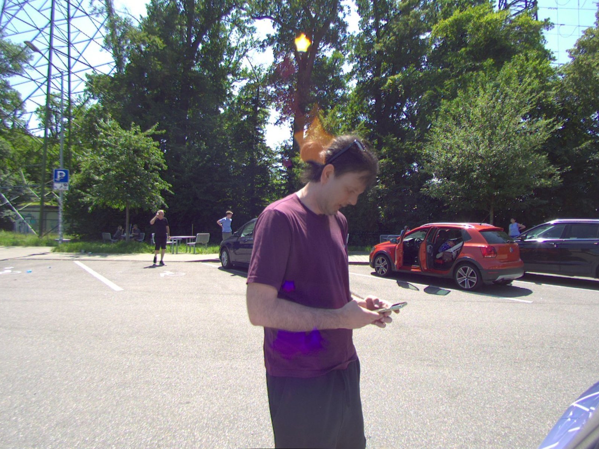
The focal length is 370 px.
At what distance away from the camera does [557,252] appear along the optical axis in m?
9.56

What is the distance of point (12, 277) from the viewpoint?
921 cm

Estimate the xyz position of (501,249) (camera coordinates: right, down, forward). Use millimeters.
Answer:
(4335, 502, 8195)

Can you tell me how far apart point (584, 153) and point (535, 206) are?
439 centimetres

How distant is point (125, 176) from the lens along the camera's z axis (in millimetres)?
17729

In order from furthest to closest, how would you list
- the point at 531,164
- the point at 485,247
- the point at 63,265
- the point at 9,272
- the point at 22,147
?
the point at 22,147 > the point at 531,164 > the point at 63,265 > the point at 9,272 > the point at 485,247

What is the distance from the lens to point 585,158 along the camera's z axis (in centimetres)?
2030

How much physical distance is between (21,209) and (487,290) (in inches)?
1713

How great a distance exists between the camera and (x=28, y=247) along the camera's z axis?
17.9 meters

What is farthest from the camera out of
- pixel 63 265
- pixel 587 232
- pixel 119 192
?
pixel 119 192

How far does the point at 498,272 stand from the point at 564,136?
1864cm

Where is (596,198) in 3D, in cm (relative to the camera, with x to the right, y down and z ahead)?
(1606, -138, 2080)

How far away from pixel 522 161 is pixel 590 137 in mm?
9560

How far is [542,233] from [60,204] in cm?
3296

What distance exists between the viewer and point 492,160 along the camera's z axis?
1691 centimetres

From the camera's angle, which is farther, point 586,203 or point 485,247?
point 586,203

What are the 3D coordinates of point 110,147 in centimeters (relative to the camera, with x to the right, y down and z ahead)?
(-962, -378, 1848)

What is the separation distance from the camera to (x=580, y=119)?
2101 centimetres

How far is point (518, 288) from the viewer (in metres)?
8.60

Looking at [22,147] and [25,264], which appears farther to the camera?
[22,147]

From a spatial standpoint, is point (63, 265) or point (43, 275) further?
point (63, 265)

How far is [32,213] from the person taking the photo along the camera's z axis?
3650 cm

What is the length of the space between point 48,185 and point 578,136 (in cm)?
2750
